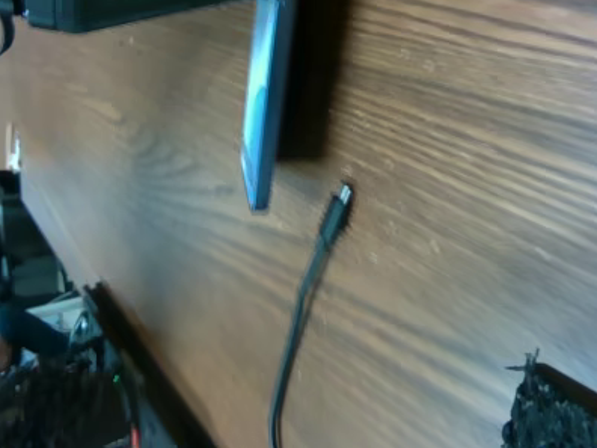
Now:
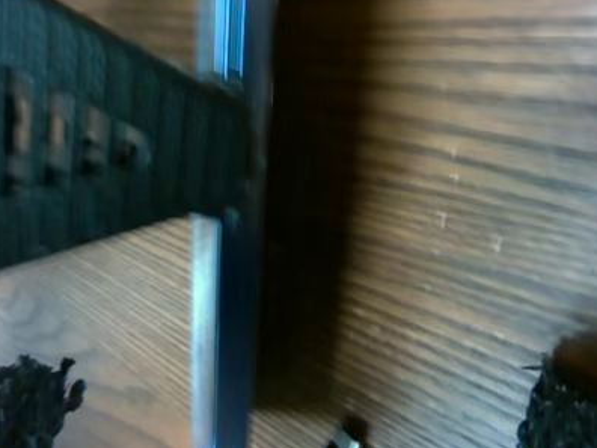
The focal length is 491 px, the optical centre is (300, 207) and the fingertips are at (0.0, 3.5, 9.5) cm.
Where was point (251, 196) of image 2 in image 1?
out of view
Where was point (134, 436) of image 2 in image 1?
[220, 220]
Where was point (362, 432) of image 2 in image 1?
[353, 186]
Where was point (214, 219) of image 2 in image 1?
out of view
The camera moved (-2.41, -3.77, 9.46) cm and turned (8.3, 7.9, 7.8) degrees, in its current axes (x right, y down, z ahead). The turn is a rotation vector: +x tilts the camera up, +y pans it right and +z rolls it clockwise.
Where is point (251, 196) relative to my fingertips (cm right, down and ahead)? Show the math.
Match in image 1: out of view, so can't triangulate
Depth: about 7.5 cm
Right of the camera = (x - centre x) * depth / focal length = (251 - 300) * 7.5 / 491 = -0.7 cm
Down from the camera = (y - centre y) * depth / focal length = (196 - 207) * 7.5 / 491 = -0.2 cm
From the fingertips = (right, down, depth) - fingertips = (-0.7, -0.2, 7.5) - (0.0, 3.5, 9.5) = (-0.7, -3.7, -2.0) cm
Is that point where the fingertips would close? no
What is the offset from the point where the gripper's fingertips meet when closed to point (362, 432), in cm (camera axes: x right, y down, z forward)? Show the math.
Match in image 1: (353, 186)
Lens distortion: small
Corrected for the turn = (353, 186) rotated by (-8.3, -7.9, -7.8) degrees = (287, 255)
Disparity in y = 255 - 432 = -177 px
Pixels from centre = 255 - 207 = 48 px
Depth = (focal length * move down - pixels from centre * move ahead) / disparity = (491 * (-3.77) - 48 * 9.46) / (-177) = (-1851.07 - 454.08) / (-177) = -2305.15 / (-177) = 13.0 cm
Right of the camera = (x - centre x) * depth / focal length = (362 - 300) * 13.0 / 491 = 1.6 cm
Down from the camera = (y - centre y) * depth / focal length = (432 - 207) * 13.0 / 491 = 6.0 cm
From the fingertips = (right, down, depth) - fingertips = (1.6, 6.0, 13.0) - (0.0, 3.5, 9.5) = (1.6, 2.5, 3.5) cm
Is that point where the fingertips would close? no
